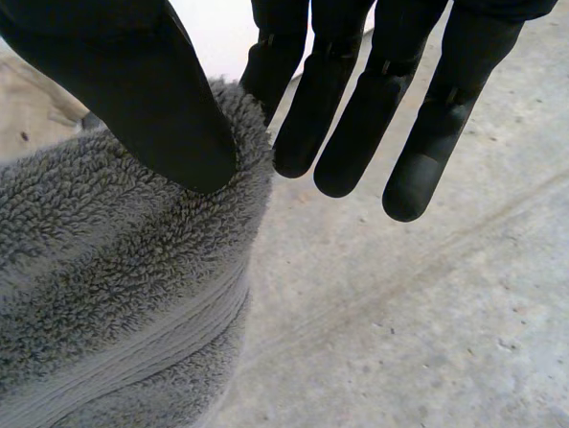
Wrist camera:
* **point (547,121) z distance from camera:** 28.4 inches
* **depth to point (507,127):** 29.1 inches
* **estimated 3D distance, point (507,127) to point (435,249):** 11.6 inches
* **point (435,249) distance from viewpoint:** 27.2 inches
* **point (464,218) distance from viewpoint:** 27.4 inches
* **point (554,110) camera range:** 28.5 inches
